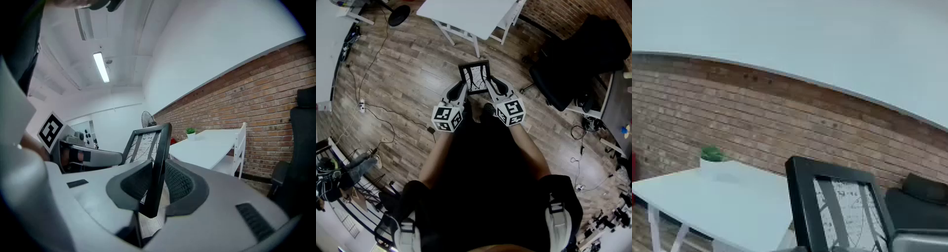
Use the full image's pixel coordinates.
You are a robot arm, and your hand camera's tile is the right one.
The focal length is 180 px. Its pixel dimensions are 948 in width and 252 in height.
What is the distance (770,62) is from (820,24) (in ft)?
1.398

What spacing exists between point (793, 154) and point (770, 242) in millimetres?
788

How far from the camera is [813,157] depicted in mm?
1208

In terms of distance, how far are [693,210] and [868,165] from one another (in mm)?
1077

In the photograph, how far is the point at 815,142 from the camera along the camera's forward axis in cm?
121.4

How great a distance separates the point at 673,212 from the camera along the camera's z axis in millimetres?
472

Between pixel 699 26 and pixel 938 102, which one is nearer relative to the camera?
pixel 938 102

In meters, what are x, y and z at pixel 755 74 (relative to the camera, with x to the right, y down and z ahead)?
(-0.253, -0.384, 1.325)

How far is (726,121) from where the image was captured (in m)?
1.332

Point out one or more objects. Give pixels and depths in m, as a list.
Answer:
- table [714,200]: 0.630 m

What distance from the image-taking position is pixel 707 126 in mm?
1354

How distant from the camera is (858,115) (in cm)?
118.0

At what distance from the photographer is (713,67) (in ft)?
4.562

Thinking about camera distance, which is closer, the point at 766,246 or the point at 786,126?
the point at 766,246

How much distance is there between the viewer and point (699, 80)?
55.22 inches

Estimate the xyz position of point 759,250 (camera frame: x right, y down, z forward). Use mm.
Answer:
(-95, 338, 416)

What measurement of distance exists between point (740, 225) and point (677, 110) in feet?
4.194

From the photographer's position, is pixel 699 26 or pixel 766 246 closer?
pixel 766 246
